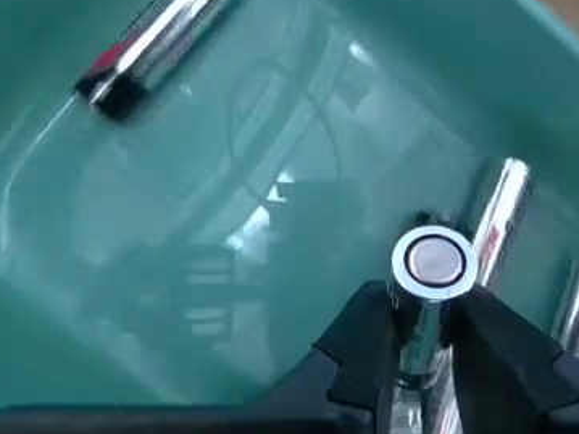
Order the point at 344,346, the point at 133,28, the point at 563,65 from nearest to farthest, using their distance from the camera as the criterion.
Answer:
the point at 344,346 → the point at 563,65 → the point at 133,28

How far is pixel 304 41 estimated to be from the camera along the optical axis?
146 millimetres

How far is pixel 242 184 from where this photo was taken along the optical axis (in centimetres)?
14.8

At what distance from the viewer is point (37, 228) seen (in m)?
0.151

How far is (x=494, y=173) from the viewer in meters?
0.140

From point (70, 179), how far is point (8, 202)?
1.7 centimetres

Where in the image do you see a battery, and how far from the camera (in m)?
[433, 262], 0.085 m

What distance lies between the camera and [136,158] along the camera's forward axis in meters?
0.149

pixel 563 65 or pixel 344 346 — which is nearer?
pixel 344 346

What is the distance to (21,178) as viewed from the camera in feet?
0.498

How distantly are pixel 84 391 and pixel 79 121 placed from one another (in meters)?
0.071

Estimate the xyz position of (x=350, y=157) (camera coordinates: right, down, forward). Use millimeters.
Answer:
(18, -17, 146)

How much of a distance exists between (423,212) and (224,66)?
0.068 metres

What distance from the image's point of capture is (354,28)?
14.5cm

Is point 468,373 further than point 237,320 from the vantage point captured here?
No

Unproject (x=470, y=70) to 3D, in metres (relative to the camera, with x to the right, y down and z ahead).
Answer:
(0.046, -0.038, 0.129)

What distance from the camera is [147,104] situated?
14.8 cm

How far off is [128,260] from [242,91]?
5.5 cm
